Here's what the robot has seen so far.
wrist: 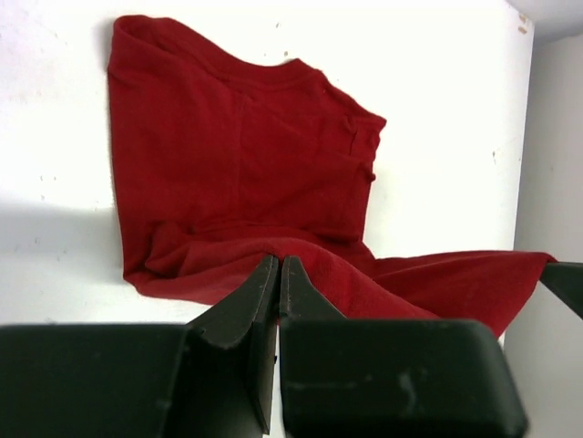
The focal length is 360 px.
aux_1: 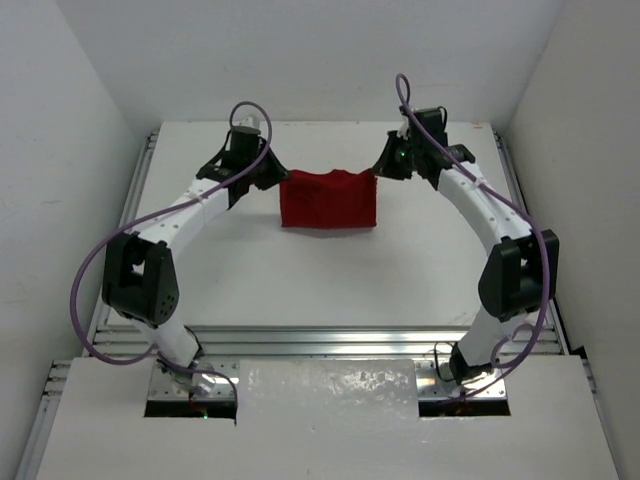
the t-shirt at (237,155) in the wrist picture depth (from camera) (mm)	333
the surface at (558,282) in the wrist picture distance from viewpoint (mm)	233
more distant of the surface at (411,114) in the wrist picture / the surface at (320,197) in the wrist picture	surface at (411,114) in the wrist picture
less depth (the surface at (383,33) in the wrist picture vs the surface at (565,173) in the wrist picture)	surface at (383,33) in the wrist picture
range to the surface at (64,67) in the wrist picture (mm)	255
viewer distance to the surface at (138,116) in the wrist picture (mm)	281
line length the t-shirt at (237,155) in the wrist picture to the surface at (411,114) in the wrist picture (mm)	270
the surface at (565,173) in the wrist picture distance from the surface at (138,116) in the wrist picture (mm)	727
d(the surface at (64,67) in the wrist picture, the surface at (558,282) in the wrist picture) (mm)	370
